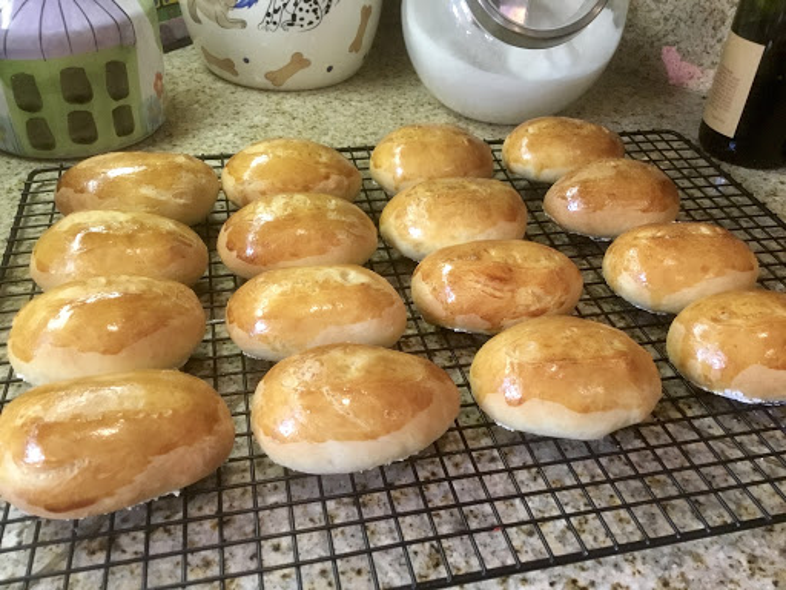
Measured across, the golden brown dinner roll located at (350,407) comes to 6 cm.
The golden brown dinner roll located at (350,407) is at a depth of 53 cm.
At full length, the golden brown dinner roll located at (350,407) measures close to 10 cm.
